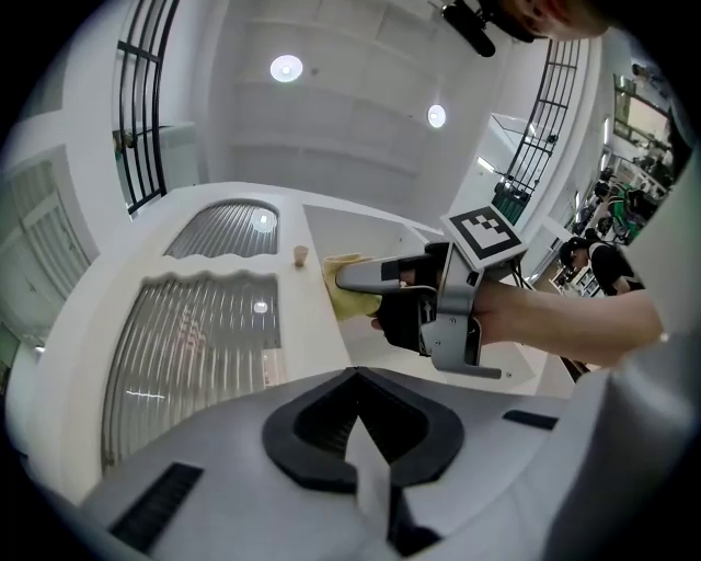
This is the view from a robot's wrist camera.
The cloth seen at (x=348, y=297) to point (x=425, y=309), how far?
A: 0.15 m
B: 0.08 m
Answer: B: 0.08 m
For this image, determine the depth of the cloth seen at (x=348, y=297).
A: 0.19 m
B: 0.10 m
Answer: A: 0.19 m
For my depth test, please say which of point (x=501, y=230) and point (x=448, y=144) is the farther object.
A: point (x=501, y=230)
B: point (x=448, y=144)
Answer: B: point (x=448, y=144)
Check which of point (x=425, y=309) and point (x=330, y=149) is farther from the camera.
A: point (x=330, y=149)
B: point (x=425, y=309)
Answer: A: point (x=330, y=149)
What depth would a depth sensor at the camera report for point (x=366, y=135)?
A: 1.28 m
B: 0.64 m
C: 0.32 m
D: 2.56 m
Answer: D: 2.56 m
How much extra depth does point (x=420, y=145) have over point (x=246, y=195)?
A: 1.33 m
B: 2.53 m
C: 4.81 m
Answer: B: 2.53 m
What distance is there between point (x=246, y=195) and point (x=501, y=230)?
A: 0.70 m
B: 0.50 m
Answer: B: 0.50 m
